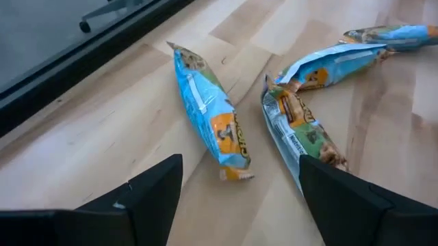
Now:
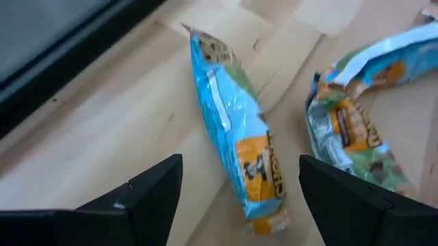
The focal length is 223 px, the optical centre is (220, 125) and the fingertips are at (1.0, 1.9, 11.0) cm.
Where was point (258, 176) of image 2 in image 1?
[227, 137]
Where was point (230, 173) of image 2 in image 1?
[207, 140]
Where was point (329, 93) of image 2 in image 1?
[276, 87]
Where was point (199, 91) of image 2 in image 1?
[181, 89]
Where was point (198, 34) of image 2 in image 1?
[180, 49]
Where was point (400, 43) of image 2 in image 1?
[320, 55]
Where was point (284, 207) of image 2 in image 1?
[248, 165]
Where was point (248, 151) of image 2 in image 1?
[220, 123]
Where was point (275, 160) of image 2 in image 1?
[240, 130]
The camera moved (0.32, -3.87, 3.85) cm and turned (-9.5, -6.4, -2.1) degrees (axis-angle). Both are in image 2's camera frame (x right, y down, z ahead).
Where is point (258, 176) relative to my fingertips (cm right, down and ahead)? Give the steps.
In image 1: (227, 137)
Lens distortion: small
Corrected for the turn = (227, 137) rotated by (9.5, 6.4, 2.1) degrees = (253, 101)
Shift in y = 101 - 176 = -75 px
Pixels from centre = 101 - 125 = -24 px
Depth = (focal length * move down - pixels from centre * move ahead) / shift = (223 * (-3.87) - (-24) * 3.85) / (-75) = (-863.01 - (-92.4)) / (-75) = -770.61 / (-75) = 10.3 cm
Right of the camera = (x - centre x) * depth / focal length = (258 - 220) * 10.3 / 223 = 1.8 cm
Down from the camera = (y - centre y) * depth / focal length = (176 - 125) * 10.3 / 223 = 2.4 cm
From the fingertips = (right, down, depth) - fingertips = (1.8, 2.4, 10.3) - (1.0, 1.9, 11.0) = (0.8, 0.5, -0.7) cm
Between the fingers? yes
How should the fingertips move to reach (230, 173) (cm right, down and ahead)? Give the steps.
In image 1: (207, 140)
Lens distortion: small
Corrected for the turn = (207, 140) rotated by (9.5, 6.4, 2.1) degrees = (232, 103)
Shift in y = 103 - 173 = -70 px
Pixels from centre = 103 - 125 = -22 px
Depth = (focal length * move down - pixels from centre * move ahead) / shift = (223 * (-3.87) - (-22) * 3.85) / (-70) = (-863.01 - (-84.7)) / (-70) = -778.31 / (-70) = 11.1 cm
Right of the camera = (x - centre x) * depth / focal length = (230 - 220) * 11.1 / 223 = 0.5 cm
Down from the camera = (y - centre y) * depth / focal length = (173 - 125) * 11.1 / 223 = 2.4 cm
From the fingertips = (right, down, depth) - fingertips = (0.5, 2.4, 11.1) - (1.0, 1.9, 11.0) = (-0.5, 0.5, 0.1) cm
Between the fingers? yes
